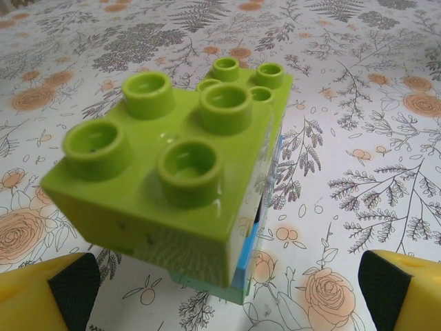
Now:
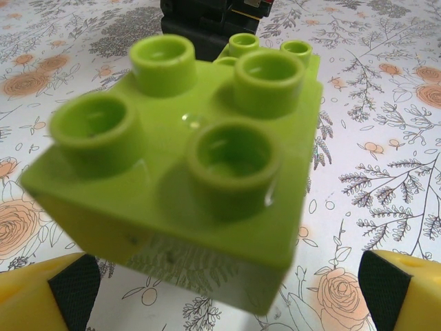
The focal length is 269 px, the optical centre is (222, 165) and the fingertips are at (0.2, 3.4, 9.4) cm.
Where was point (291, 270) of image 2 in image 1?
[281, 271]
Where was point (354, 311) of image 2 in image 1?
[339, 308]
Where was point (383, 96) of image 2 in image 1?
[371, 105]
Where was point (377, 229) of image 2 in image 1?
[363, 232]
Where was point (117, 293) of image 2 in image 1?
[118, 293]
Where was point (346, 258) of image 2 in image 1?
[333, 259]
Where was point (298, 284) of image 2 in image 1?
[287, 284]
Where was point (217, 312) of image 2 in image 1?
[211, 310]
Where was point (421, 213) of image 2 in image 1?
[405, 216]
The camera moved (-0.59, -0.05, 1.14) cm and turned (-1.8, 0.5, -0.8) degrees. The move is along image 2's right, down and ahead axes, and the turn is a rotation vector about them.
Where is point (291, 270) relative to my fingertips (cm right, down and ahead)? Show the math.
Same point in image 1: (281, 271)
Lens distortion: small
Without the rotation = (281, 271) rotated by (1.8, -0.5, 0.8) degrees = (276, 262)
Disparity in x = 276 - 291 = -15 px
Pixels from centre = 276 - 222 = 54 px
Depth = (focal length · move right - pixels from centre · move ahead) / disparity = (269 · (-0.59) - 54 · 1.14) / (-15) = (-158.71 - 61.56) / (-15) = -220.27 / (-15) = 14.7 cm
Right of the camera = (x - centre x) · depth / focal length = (291 - 222) · 14.7 / 269 = 3.8 cm
Down from the camera = (y - centre y) · depth / focal length = (270 - 165) · 14.7 / 269 = 5.7 cm
From the fingertips = (right, down, depth) - fingertips = (3.8, 5.7, 14.7) - (0.2, 3.4, 9.4) = (3.6, 2.3, 5.3) cm
Is that point where the fingertips would close? no
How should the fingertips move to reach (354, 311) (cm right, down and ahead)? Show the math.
Same point in image 1: (339, 308)
Lens distortion: small
Without the rotation = (339, 308) rotated by (1.8, -0.5, 0.8) degrees = (332, 298)
Disparity in x = 332 - 354 = -22 px
Pixels from centre = 332 - 222 = 110 px
Depth = (focal length · move right - pixels from centre · move ahead) / disparity = (269 · (-0.59) - 110 · 1.14) / (-22) = (-158.71 - 125.4) / (-22) = -284.11 / (-22) = 12.9 cm
Right of the camera = (x - centre x) · depth / focal length = (354 - 222) · 12.9 / 269 = 6.3 cm
Down from the camera = (y - centre y) · depth / focal length = (311 - 165) · 12.9 / 269 = 7.0 cm
From the fingertips = (right, down, depth) - fingertips = (6.3, 7.0, 12.9) - (0.2, 3.4, 9.4) = (6.1, 3.6, 3.5) cm
Is that point where the fingertips would close? no
